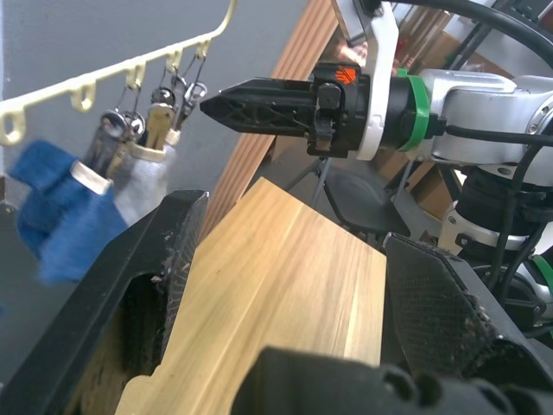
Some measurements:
Taking depth into account, point (442,73) and point (238,150) are 0.346 meters apart.
Point (522,145) has a depth from the camera of 0.200 meters.
The z-distance from the camera to point (444,238) is 0.267 meters.
The distance from the camera to point (442,73) is 0.206 meters.
Checking point (437,111) against point (492,199), the farther from the camera turns out to be point (492,199).
